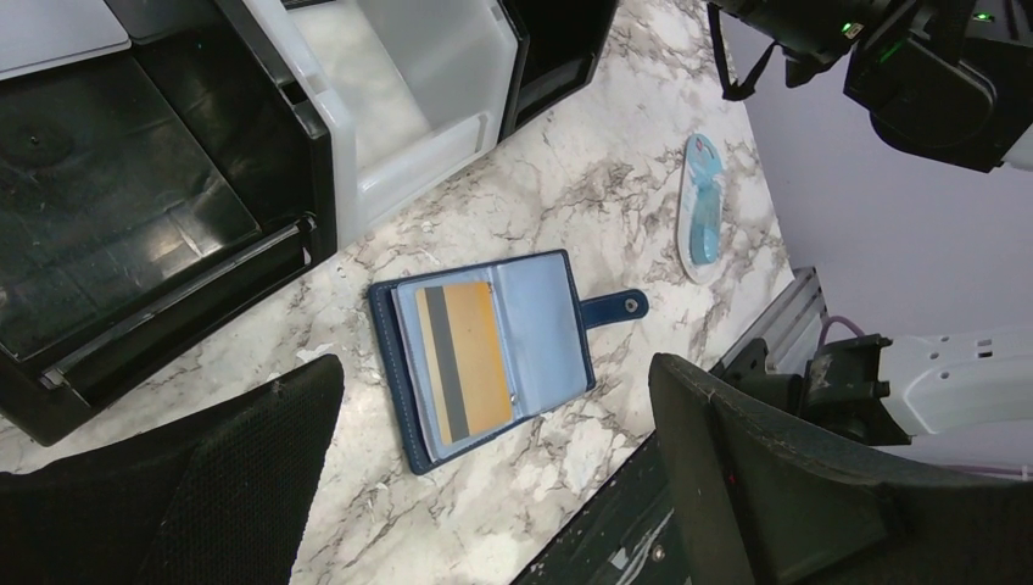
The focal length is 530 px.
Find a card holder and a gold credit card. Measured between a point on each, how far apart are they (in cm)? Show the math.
Card holder: pixel (543, 319), depth: about 34.9 cm
Gold credit card: pixel (457, 310), depth: about 30.1 cm
Gap in the image plane: about 5.2 cm
Depth gap = 34.9 - 30.1 = 4.8 cm
Straight-line distance = sqrt(gap in the image plane^2 + depth gap^2) = sqrt(5.2^2 + 4.8^2) = 7.1 cm
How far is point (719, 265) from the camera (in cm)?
55.2
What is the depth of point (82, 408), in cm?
16.4
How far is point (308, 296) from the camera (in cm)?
25.4
